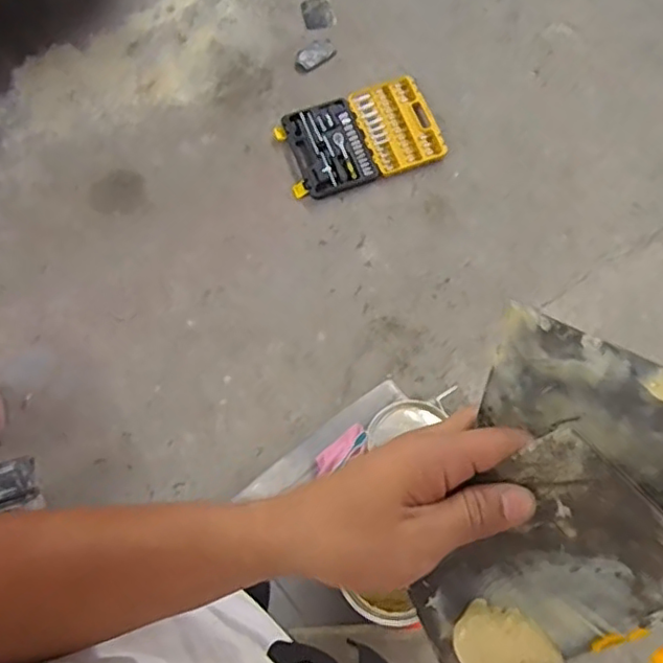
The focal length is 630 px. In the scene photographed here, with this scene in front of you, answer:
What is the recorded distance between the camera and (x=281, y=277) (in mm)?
1641

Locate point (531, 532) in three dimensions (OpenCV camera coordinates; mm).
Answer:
(95, 96, 300)

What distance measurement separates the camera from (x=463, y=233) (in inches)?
66.78

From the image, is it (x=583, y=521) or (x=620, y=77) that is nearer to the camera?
(x=583, y=521)

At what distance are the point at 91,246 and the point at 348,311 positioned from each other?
72.0cm

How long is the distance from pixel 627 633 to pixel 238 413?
1.341 m

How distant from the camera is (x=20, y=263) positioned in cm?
170.3

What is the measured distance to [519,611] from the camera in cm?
30.5

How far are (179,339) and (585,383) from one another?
1.412 m

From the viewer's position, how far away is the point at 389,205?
170.3 centimetres

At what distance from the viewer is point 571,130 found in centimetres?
180.6

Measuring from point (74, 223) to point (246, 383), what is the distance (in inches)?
25.58

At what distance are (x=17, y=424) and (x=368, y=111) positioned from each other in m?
1.238

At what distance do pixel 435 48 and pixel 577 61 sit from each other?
42.0 centimetres

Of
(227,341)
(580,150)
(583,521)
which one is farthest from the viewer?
(580,150)

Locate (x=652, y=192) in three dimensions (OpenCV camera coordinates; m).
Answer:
(0.874, -0.378, 1.724)

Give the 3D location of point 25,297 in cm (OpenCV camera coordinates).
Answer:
(-81.6, -9.1, 168.7)

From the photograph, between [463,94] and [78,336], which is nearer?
[78,336]

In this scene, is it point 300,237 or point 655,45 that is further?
point 655,45

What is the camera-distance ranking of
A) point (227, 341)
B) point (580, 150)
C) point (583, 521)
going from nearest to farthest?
point (583, 521) → point (227, 341) → point (580, 150)

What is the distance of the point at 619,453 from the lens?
30.8 cm

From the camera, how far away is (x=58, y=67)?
1.885 metres

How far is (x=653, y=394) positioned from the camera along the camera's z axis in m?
0.292
